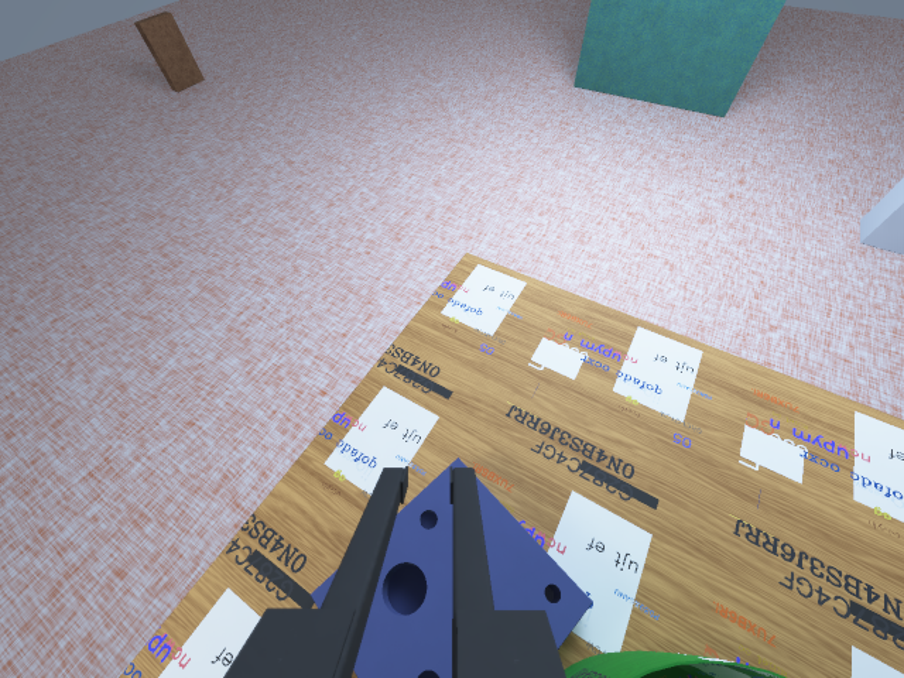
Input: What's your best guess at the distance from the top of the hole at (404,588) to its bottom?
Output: roughly 3 centimetres
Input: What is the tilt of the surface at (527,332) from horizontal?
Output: roughly 0 deg
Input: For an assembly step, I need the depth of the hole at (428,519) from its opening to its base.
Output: roughly 1 centimetre
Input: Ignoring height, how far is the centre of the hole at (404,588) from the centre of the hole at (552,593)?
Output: roughly 12 centimetres
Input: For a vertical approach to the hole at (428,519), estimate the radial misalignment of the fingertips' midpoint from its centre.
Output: roughly 3 centimetres
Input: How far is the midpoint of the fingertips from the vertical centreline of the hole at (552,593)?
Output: roughly 10 centimetres
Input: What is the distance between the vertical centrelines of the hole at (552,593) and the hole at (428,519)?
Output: roughly 12 centimetres
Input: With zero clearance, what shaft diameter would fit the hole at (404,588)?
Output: roughly 4 centimetres
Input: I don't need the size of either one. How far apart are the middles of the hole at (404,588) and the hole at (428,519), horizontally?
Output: roughly 6 centimetres
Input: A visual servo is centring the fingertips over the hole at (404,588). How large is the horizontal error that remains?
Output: roughly 5 centimetres
